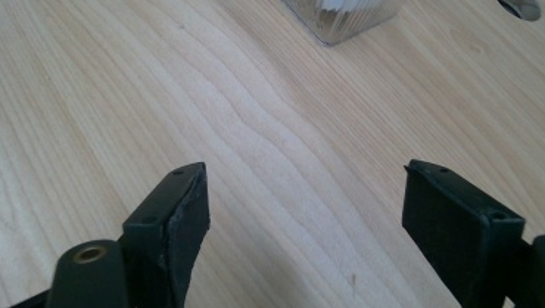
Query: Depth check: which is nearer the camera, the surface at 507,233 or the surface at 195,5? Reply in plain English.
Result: The surface at 507,233 is closer.
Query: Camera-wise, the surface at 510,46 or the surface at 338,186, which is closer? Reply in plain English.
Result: Going with the surface at 338,186.
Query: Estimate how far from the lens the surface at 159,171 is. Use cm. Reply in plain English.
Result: Approximately 15.0 cm.
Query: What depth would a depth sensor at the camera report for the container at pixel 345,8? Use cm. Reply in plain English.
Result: It's 18.2 cm away.
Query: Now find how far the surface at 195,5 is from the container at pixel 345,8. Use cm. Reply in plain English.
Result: About 9.1 cm.
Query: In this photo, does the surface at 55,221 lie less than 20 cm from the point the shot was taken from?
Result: yes
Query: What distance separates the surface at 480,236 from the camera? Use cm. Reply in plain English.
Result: It's roughly 6.7 cm from the lens.
